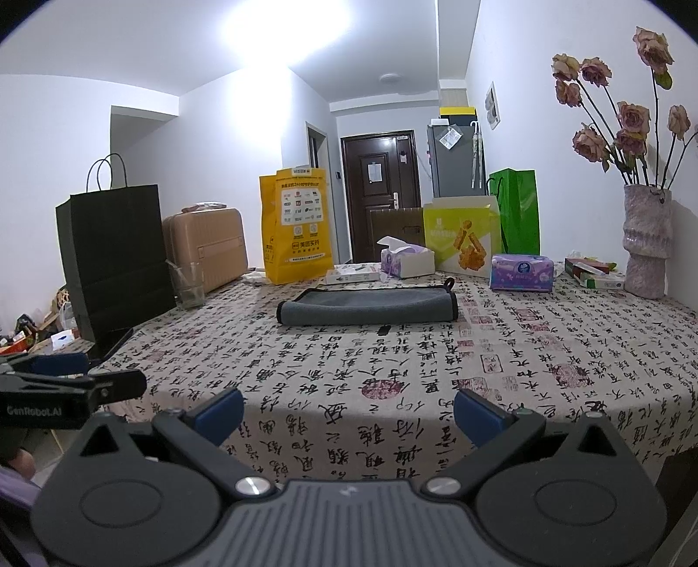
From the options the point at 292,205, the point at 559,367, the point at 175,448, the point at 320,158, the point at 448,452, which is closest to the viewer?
the point at 175,448

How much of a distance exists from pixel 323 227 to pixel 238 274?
13.12 inches

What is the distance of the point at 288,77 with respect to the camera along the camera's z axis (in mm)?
2956

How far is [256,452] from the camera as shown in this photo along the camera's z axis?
332mm

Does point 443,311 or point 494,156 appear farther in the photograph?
point 494,156

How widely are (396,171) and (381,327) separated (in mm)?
4932

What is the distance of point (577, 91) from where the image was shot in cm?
44.8

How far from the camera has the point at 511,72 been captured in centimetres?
138.6

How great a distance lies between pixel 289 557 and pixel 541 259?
0.678m

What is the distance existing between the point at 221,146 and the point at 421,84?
286.9cm

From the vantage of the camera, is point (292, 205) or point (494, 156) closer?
point (292, 205)

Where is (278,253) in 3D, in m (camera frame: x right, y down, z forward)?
(-0.195, -0.162, 0.840)

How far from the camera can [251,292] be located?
2.713 ft

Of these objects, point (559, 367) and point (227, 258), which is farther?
point (227, 258)

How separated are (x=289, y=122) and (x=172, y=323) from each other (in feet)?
10.664

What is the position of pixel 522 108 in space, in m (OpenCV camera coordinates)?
(0.986, -1.184, 1.402)

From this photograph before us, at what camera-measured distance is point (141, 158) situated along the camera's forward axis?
3.196 m

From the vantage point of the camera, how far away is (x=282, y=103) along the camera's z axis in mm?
2900

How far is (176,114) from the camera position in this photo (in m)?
2.929

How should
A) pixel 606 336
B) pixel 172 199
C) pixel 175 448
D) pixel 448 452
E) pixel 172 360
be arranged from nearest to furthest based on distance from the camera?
pixel 175 448
pixel 448 452
pixel 606 336
pixel 172 360
pixel 172 199

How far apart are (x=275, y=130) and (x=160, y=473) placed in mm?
3454

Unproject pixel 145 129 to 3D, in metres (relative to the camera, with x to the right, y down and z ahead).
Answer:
(-2.666, -2.383, 3.058)

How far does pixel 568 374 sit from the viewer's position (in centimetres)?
29.8
